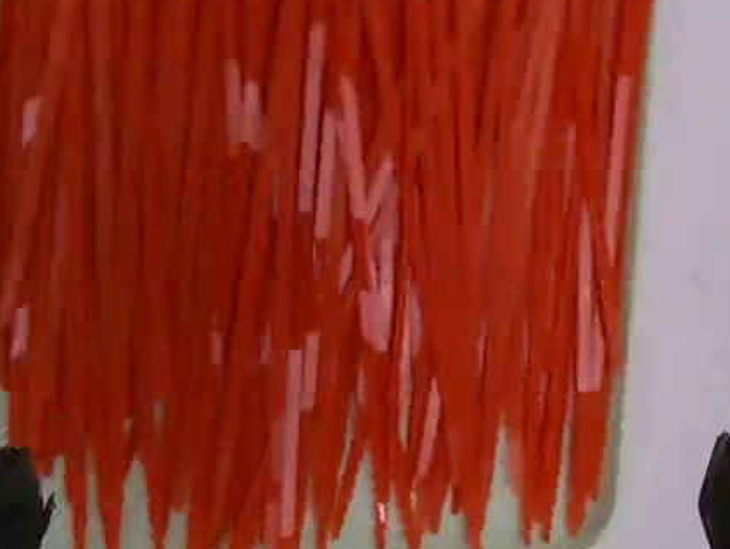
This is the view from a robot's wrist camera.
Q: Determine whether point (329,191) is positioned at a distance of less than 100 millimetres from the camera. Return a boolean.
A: false
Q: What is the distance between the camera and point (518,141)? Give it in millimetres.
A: 277 millimetres
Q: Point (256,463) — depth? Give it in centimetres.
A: 27.4 centimetres
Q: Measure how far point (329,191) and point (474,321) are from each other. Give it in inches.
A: 3.2 inches
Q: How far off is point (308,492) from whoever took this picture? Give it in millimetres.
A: 281 millimetres
